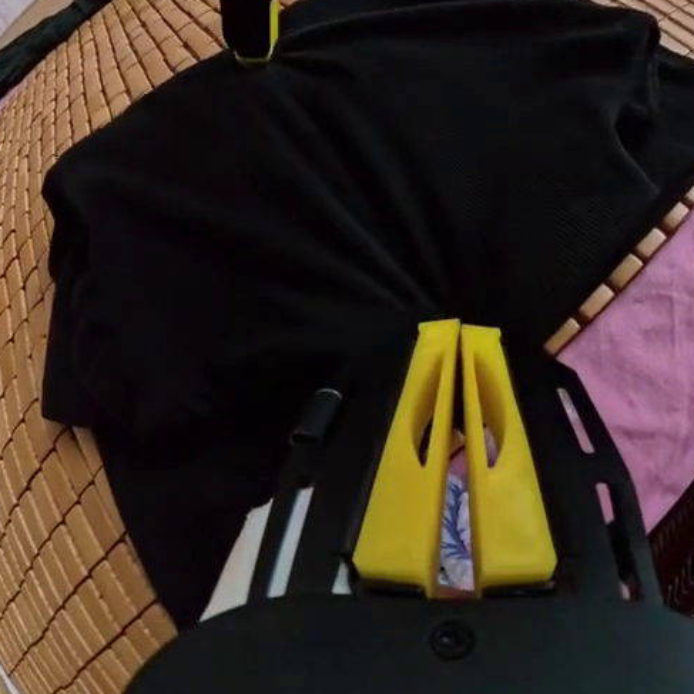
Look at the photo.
What's the camera's distance to the point at (543, 265)?
A. 11 cm B. 37 cm C. 20 cm D. 71 cm
C. 20 cm
Depth order question: does the point at (288, 178) come after the point at (472, 272) going away from the camera?
A. No B. Yes
B. Yes
Quick one: depth of the point at (399, 138)?
A. 11 cm B. 24 cm
B. 24 cm
